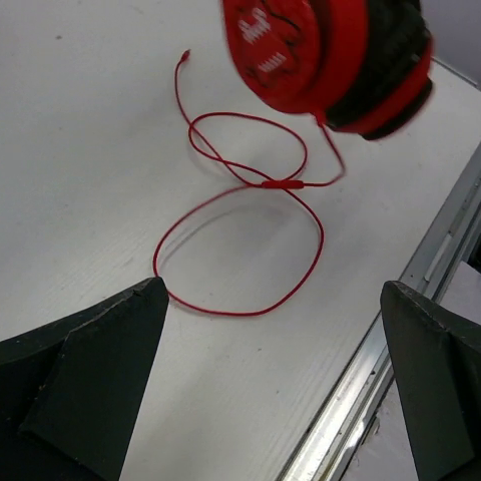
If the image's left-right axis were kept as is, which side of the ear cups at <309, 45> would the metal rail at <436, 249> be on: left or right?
right
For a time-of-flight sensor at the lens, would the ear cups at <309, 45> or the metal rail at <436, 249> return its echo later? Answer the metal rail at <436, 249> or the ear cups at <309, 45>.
the metal rail
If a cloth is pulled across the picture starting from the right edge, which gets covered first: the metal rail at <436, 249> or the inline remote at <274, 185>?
the metal rail
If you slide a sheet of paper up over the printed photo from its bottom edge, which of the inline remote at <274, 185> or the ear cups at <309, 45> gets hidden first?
the inline remote
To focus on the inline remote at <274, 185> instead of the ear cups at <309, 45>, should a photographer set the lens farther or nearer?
farther
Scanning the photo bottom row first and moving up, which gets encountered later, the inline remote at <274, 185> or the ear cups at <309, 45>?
the ear cups
